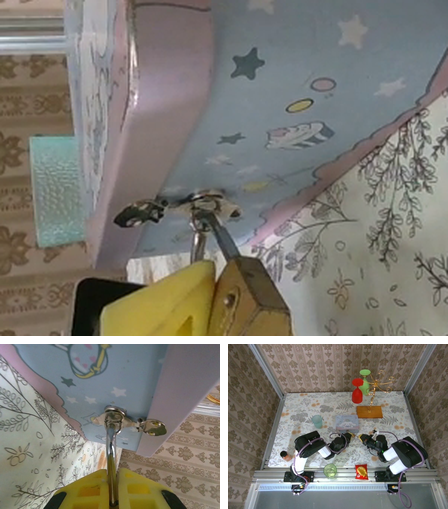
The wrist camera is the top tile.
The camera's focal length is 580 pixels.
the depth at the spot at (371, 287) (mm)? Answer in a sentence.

The range from the camera to the spot at (371, 287) is 174 mm.

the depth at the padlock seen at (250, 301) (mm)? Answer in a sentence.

The range from the camera to the padlock seen at (250, 301) is 123 mm.

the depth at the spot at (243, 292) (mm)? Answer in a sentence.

The range from the camera to the spot at (243, 292) is 128 mm.

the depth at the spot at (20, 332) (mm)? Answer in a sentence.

The range from the camera to the spot at (20, 332) is 757 mm.

